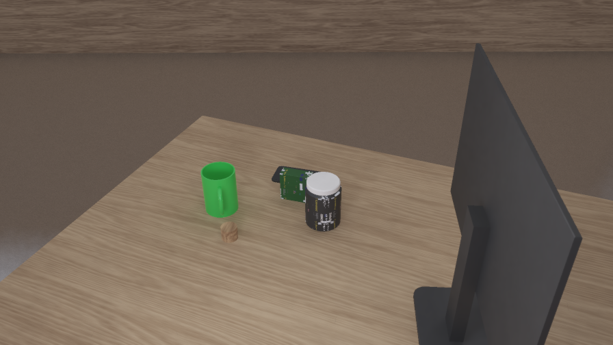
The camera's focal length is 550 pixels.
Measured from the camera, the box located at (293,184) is 1341 millimetres away.
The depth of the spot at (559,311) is 1070 millimetres.
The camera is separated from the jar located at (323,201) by 1216 millimetres.
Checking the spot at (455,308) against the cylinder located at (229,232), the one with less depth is the spot at (455,308).
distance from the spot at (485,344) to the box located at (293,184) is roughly 572 millimetres
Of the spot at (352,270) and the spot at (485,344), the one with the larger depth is the spot at (352,270).
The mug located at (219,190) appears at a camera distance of 1251 millimetres.
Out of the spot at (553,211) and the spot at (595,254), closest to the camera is the spot at (553,211).
